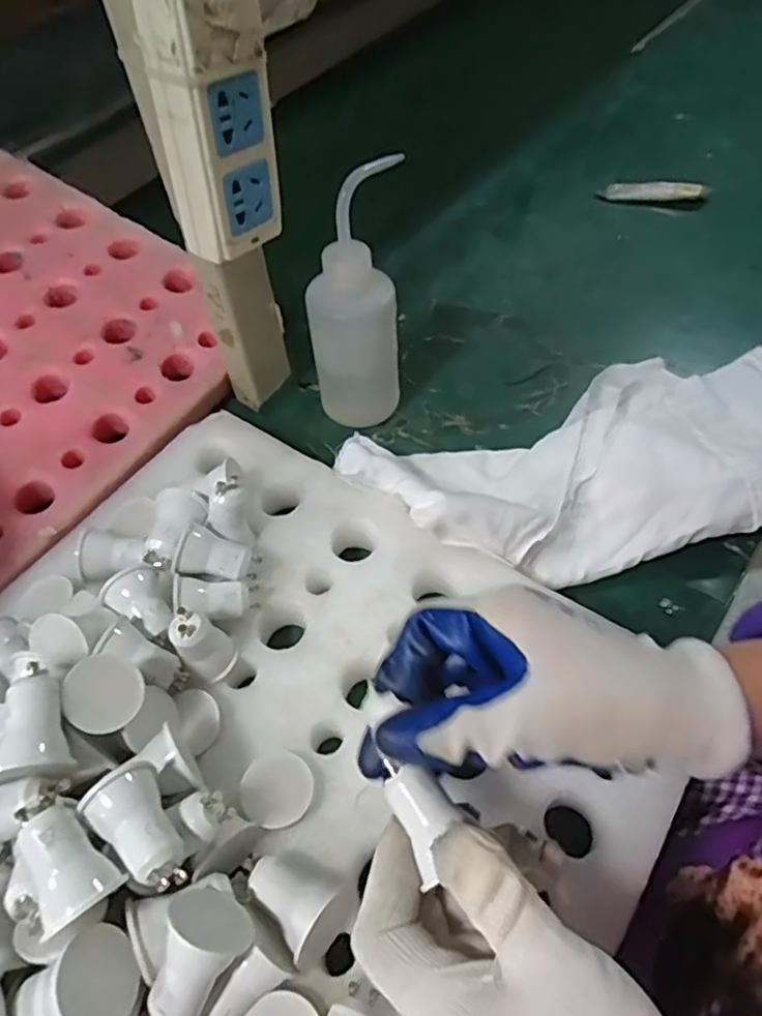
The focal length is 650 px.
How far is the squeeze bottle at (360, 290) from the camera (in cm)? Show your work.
Edges: (360, 165), (355, 429)
Actual size: about 18.6 cm
Size in the image = sqrt((360 - 355)^2 + (429 - 165)^2) = 264 px
Depth = focal length * actual size / size in the image = 650 * 18.6 / 264 = 45.8 cm
